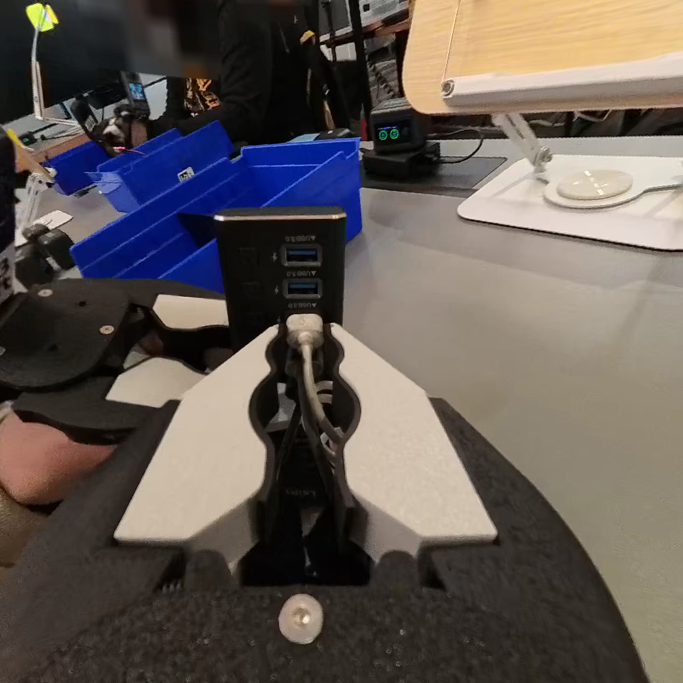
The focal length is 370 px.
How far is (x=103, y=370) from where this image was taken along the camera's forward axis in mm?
155

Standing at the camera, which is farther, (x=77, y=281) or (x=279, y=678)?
(x=77, y=281)

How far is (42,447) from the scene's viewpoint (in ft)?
0.541

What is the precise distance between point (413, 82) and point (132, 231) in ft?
1.168

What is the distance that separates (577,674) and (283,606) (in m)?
0.039

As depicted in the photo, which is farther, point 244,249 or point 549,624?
point 244,249

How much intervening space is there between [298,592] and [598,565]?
0.192 metres

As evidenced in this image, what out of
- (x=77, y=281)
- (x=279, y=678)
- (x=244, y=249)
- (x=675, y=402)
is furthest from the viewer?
(x=675, y=402)

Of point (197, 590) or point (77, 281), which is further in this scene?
point (77, 281)

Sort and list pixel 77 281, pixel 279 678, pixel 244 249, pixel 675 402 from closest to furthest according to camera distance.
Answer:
pixel 279 678
pixel 244 249
pixel 77 281
pixel 675 402

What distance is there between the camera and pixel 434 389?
0.275 m

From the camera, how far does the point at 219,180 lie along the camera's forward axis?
0.520 metres

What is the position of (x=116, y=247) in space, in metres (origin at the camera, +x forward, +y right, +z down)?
(0.433, -0.277, -0.112)

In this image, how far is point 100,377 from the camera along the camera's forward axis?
148 millimetres

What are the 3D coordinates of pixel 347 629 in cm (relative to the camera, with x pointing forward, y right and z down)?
(4.6, 0.0, 3.8)

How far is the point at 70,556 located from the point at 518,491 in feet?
0.265

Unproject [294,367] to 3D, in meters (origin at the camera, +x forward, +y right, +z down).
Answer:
(0.148, -0.021, 0.011)

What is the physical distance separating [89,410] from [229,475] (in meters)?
0.102

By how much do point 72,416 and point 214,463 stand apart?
0.324 ft

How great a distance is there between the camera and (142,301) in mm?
185

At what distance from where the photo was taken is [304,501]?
0.615 ft

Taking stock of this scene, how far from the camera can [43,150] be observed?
144.8 cm

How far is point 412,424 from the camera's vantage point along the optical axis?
0.087 m
